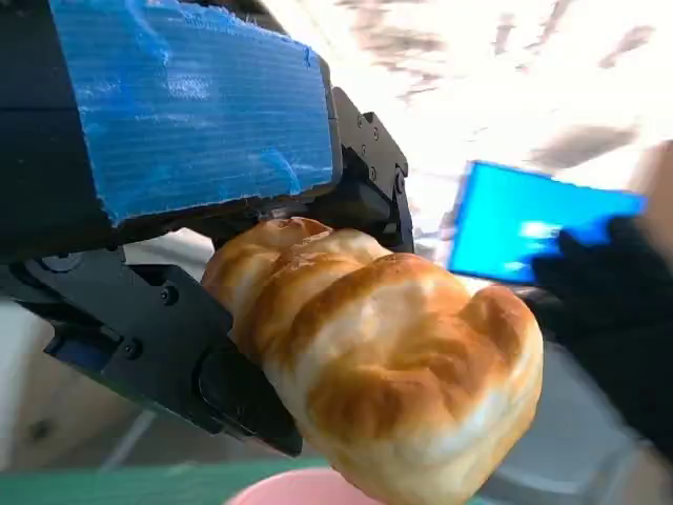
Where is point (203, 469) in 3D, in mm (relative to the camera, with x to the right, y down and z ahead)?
(-140, 228, 434)

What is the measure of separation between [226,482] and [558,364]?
0.919 m

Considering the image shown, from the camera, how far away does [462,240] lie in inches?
51.62

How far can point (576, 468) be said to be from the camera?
3.485 feet

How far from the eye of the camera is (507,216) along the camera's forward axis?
1302mm

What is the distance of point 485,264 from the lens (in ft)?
4.323

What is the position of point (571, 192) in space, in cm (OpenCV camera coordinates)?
(75.4, -20.2, 130.5)

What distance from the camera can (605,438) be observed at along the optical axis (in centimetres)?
105.2

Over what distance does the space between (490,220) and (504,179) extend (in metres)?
0.135

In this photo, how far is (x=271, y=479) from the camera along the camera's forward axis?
0.310m

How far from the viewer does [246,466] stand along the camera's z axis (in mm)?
455

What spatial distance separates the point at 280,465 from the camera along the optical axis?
1.540ft

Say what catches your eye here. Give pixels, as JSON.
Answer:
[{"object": "roll", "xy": [380, 337]}]
